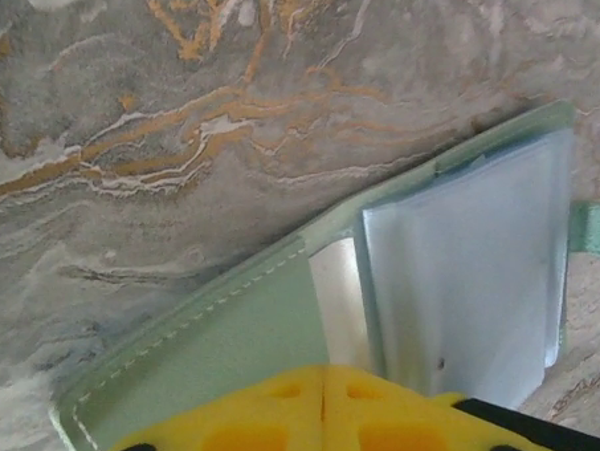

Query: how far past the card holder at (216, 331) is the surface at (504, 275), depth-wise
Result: That's about 5.7 cm.
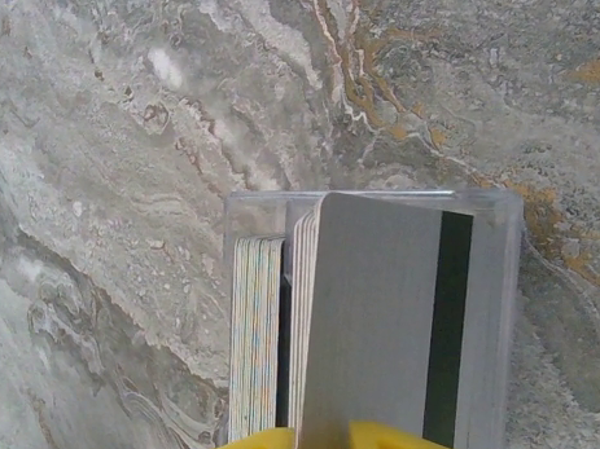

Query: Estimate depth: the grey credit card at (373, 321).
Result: 9.6 cm from the camera.
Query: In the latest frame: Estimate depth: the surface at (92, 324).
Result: The depth is 31.0 cm.
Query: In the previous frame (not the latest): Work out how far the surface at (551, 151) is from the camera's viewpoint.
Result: It's roughly 16.8 cm from the lens.
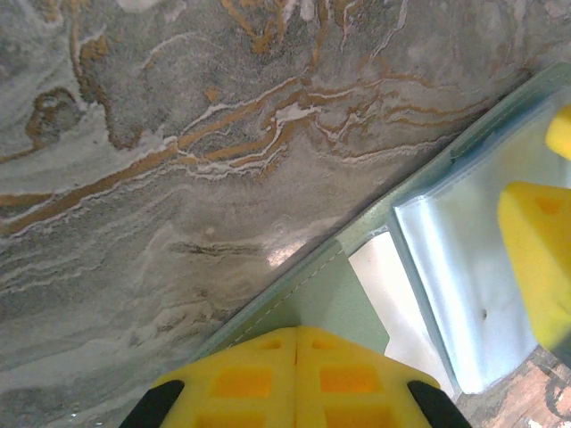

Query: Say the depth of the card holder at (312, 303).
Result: I'd say 9.3 cm.
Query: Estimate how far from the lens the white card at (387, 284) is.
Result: Approximately 10.5 cm.
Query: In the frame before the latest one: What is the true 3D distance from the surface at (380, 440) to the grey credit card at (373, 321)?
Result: About 2.3 cm apart.
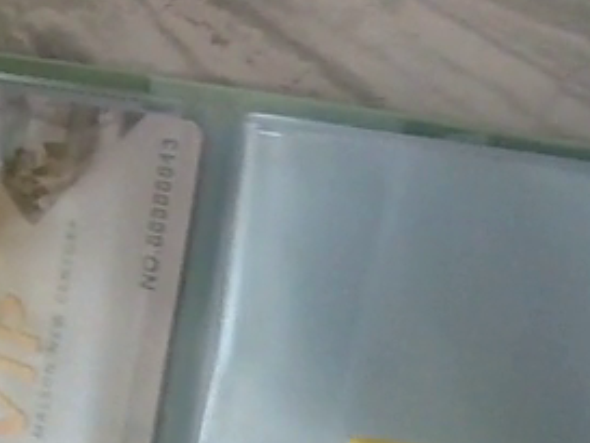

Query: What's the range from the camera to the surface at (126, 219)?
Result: It's roughly 13.9 cm from the lens.
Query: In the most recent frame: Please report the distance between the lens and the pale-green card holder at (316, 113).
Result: Estimated at 13.3 cm.
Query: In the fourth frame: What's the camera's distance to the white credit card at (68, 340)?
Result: The white credit card at (68, 340) sits about 14.4 cm away.
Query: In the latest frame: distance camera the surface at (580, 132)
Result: It's about 12.1 cm away.
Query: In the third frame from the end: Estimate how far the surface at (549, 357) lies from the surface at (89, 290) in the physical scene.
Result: About 26.5 cm.
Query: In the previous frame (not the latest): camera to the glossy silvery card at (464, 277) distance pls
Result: That's 10.9 cm.
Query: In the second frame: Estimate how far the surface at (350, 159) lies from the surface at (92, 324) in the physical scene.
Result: My estimate is 20.7 cm.
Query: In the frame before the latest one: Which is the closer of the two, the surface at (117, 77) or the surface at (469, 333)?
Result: Should be the surface at (117, 77).
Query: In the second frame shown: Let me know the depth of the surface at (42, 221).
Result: 35.2 cm from the camera.
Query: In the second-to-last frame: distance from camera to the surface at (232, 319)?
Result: Roughly 8.5 cm.
